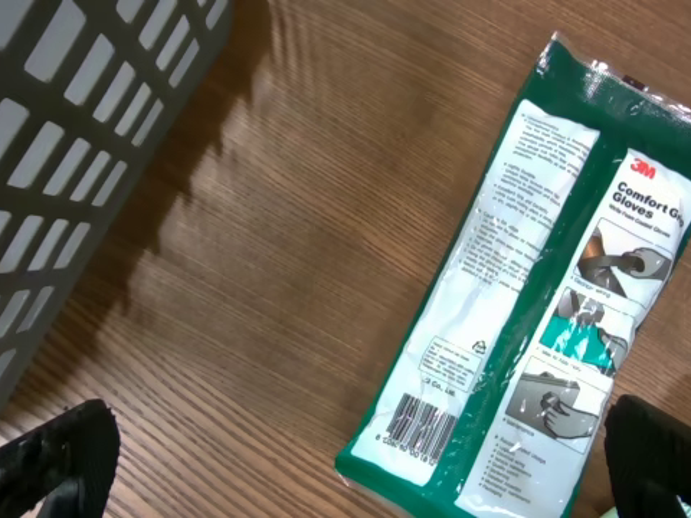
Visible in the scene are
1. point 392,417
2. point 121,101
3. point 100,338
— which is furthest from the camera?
point 100,338

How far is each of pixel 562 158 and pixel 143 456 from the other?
0.311m

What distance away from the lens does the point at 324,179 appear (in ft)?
0.960

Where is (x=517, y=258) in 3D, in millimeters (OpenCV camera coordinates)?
(103, 0, 274)

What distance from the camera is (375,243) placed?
0.290 m

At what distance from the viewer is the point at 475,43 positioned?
298 mm

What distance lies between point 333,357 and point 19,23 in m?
0.214

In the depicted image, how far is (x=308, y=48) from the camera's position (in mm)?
297

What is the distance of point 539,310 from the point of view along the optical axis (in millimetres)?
276

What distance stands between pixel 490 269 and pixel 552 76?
13.1cm

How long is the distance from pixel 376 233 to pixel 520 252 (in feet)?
0.286

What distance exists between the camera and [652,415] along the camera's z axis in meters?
0.079

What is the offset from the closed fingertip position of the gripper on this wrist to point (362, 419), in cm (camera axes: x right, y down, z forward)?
(0.8, 6.4, 18.9)

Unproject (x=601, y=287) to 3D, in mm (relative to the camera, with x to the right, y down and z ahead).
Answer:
(154, 17, 275)

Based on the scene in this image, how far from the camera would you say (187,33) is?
23.8cm

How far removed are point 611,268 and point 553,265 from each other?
1.40 inches

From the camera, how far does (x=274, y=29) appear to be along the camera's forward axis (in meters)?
0.298

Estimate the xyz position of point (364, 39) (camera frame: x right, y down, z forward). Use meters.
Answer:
(0.013, -0.140, 0.298)

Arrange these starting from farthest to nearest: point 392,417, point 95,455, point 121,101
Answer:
1. point 392,417
2. point 121,101
3. point 95,455

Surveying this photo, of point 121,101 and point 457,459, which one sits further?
point 457,459

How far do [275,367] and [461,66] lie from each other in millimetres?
223

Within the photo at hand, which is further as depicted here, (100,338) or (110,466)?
(100,338)

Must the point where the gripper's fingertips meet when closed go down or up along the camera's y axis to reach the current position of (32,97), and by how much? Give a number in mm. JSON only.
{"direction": "up", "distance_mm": 91}

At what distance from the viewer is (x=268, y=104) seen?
0.295m

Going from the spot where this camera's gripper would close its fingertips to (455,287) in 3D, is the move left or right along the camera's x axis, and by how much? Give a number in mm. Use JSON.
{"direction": "right", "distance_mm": 62}

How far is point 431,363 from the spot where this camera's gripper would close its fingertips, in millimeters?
185
